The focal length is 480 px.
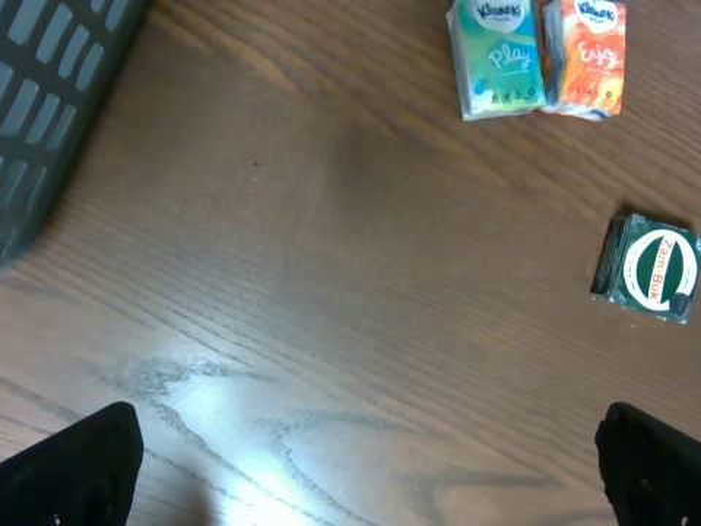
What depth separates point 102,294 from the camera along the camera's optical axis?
1.023 ft

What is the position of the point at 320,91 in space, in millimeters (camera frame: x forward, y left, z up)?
(319, 20, 115)

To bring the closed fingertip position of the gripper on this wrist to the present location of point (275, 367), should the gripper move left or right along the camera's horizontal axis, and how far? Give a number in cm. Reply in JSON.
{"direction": "left", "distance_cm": 5.3}

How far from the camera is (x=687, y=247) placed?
1.046ft

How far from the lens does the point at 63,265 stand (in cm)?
30.9

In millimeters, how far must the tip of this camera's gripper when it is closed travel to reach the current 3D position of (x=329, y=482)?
261

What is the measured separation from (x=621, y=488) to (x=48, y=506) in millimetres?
96

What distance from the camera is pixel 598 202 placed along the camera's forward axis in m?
0.337

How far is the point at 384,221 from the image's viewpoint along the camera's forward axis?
32.5cm

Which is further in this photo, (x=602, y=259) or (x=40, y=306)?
(x=602, y=259)

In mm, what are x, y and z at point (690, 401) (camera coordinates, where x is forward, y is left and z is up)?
(348, -258, -105)

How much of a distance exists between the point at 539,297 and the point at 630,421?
267 mm

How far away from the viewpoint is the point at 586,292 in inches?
13.34

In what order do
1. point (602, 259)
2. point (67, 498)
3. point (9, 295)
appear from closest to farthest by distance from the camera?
point (67, 498)
point (9, 295)
point (602, 259)

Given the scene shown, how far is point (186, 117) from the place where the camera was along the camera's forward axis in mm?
313

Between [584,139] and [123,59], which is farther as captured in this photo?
[584,139]

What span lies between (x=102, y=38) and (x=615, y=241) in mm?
342

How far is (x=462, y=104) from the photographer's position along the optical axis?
1.034 ft

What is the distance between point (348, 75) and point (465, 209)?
0.122 metres

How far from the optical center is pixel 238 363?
32.0cm

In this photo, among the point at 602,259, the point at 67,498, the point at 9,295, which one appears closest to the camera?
the point at 67,498

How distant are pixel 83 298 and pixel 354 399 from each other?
19.0 centimetres

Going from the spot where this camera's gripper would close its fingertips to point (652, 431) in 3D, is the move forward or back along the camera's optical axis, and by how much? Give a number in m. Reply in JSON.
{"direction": "back", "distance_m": 0.018}

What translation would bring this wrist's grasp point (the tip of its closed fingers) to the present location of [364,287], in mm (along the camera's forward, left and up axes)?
(230, -8, 17)

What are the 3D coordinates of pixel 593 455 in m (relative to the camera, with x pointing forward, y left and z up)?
(0.343, -0.180, -0.142)

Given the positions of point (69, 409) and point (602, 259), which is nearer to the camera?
point (69, 409)

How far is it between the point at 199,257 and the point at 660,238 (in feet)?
1.027
